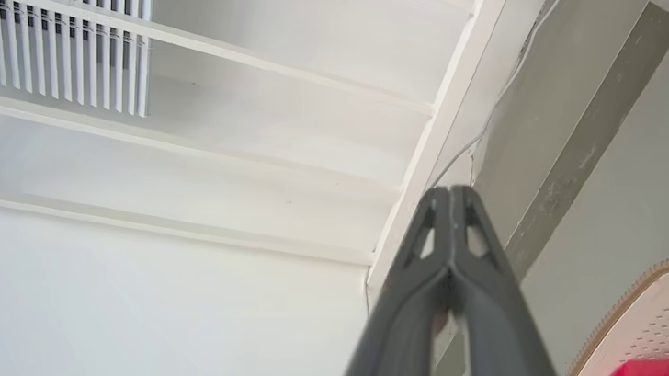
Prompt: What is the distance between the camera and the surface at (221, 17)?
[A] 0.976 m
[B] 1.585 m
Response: [A] 0.976 m

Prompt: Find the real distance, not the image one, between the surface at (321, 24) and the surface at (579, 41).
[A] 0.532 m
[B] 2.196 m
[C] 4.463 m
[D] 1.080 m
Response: [A] 0.532 m

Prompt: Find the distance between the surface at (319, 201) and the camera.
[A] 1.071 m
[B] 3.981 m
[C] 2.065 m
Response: [A] 1.071 m

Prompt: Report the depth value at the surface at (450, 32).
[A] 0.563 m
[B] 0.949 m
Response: [B] 0.949 m

